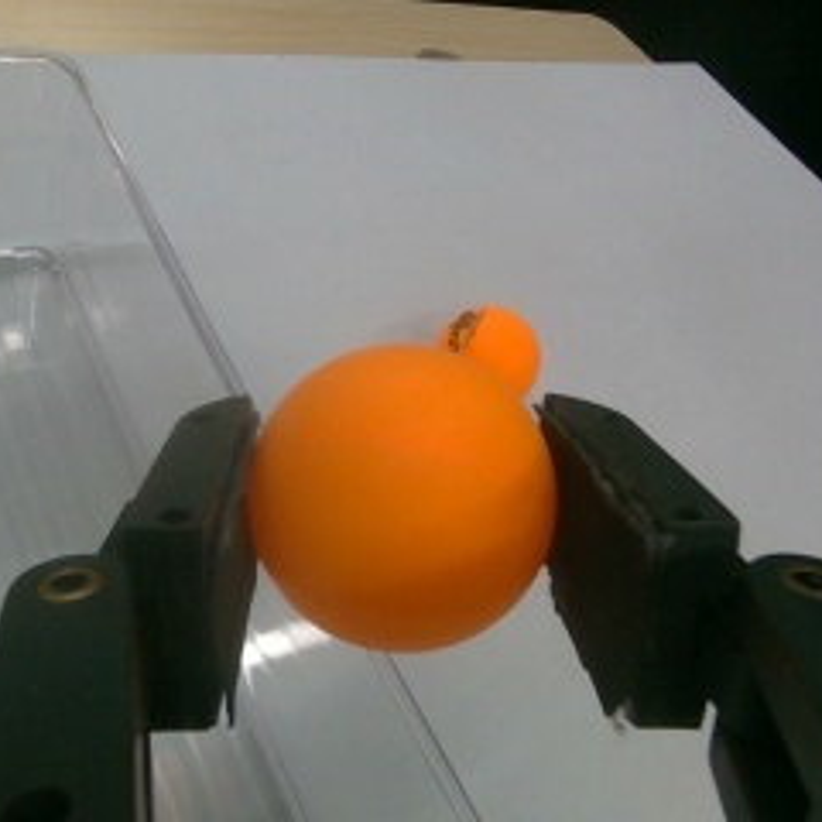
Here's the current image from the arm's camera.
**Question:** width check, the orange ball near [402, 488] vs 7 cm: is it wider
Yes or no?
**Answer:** No.

